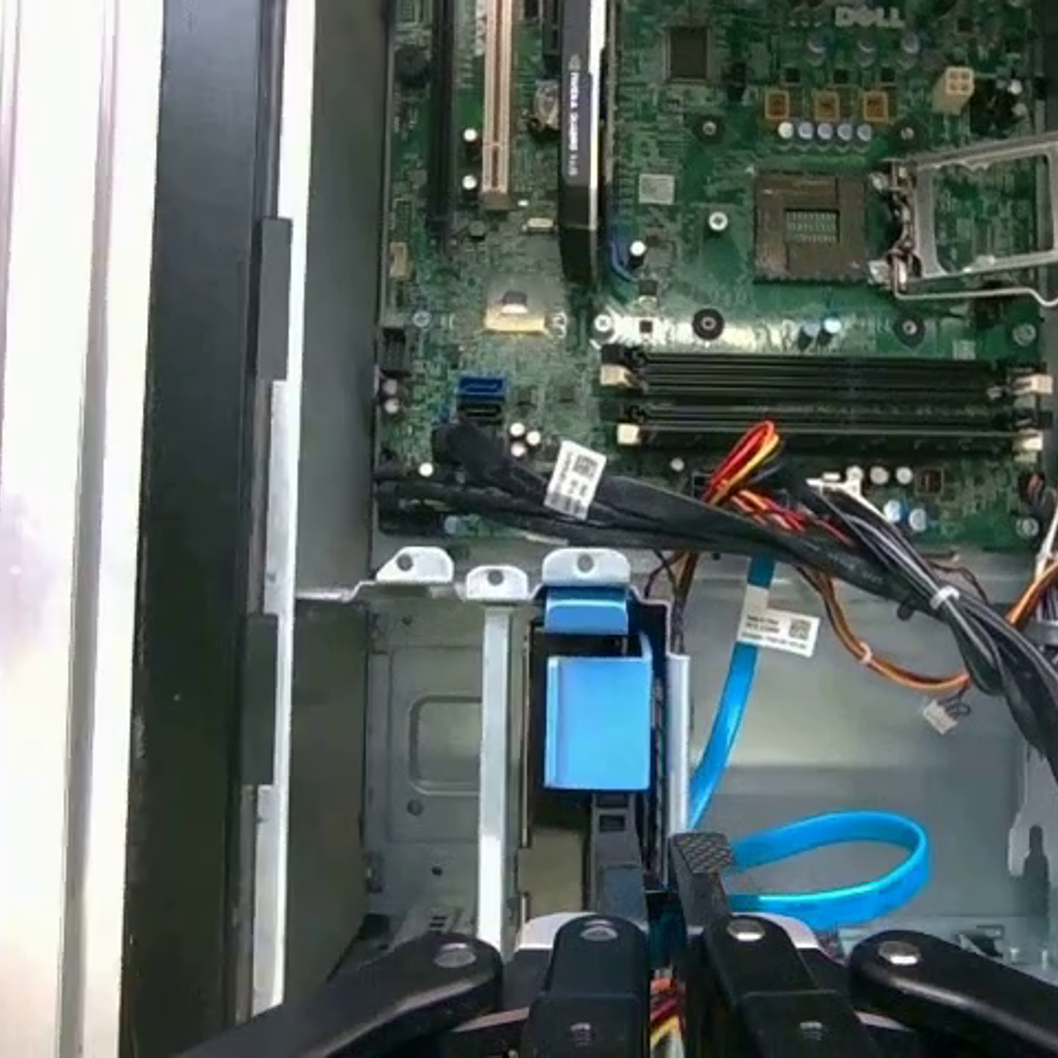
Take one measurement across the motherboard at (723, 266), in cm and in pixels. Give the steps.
Actual size ~ 23.1 cm
Edges: (387, 258), (1019, 274)
Size in pixels = sqrt((1019 - 387)**2 + (274 - 258)**2) = 632 px
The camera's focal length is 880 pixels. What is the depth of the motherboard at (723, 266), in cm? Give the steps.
Depth = focal length * actual size / size in pixels = 880 * 23.1 / 632 = 32.2 cm
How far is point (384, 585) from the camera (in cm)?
17.9
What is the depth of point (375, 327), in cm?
31.8
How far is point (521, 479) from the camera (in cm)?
25.6
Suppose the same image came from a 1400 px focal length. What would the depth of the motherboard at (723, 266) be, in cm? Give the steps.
Depth = focal length * actual size / size in pixels = 1400 * 23.1 / 632 = 51.2 cm
